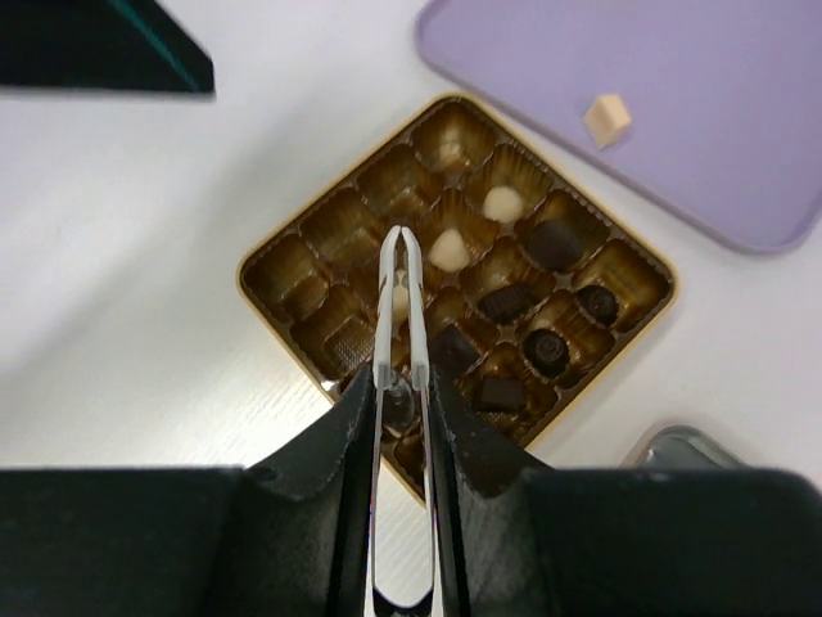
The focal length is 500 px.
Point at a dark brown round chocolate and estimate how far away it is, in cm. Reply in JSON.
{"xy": [597, 301], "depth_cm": 28.1}
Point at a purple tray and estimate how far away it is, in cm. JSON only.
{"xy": [717, 77], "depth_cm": 35.5}
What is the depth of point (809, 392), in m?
0.29
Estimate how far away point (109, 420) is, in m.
0.32
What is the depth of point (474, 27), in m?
0.38
